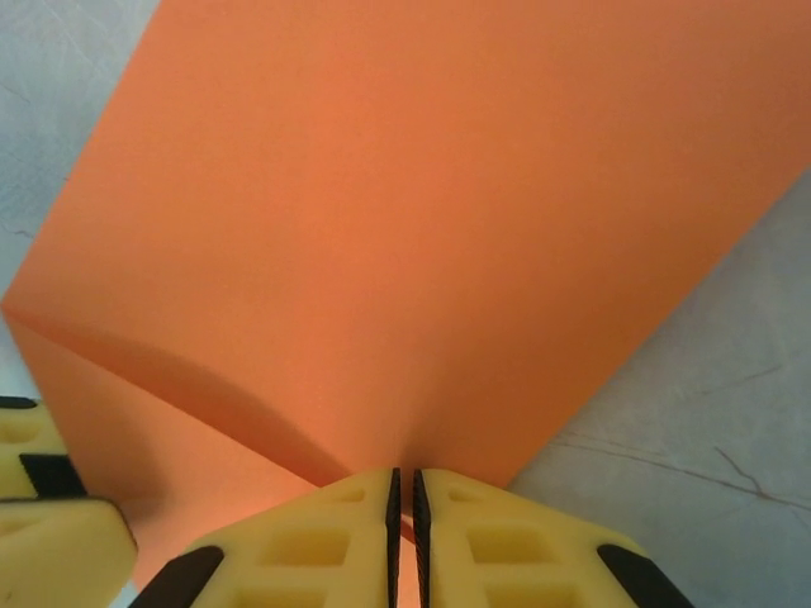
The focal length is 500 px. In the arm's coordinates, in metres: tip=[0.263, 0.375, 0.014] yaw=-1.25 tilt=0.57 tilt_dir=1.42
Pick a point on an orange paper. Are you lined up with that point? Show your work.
Orange paper: at (359, 234)
Going straight down, the gripper lands at: (407, 493)
Error right in the picture ≈ -0.007 m
Error up in the picture ≈ 0.049 m
Picture right, in the arm's axes = (cos(yaw), sin(yaw)) = (cos(-1.25), sin(-1.25)) = (0.315, -0.949)
Picture up, in the arm's axes = (-sin(yaw), cos(yaw)) = (0.949, 0.315)
Move = error right × picture right + error up × picture up = -0.007 × (0.315, -0.949) + 0.049 × (0.949, 0.315) = (0.044, 0.022) m
Goal = tip + move = (0.263, 0.375) + (0.044, 0.022) = (0.307, 0.397) m
Length of the move = √(0.044² + 0.022²) = 0.049 m
Lined up (within 0.02 m)? 0.049 ≥ 0.02, so no
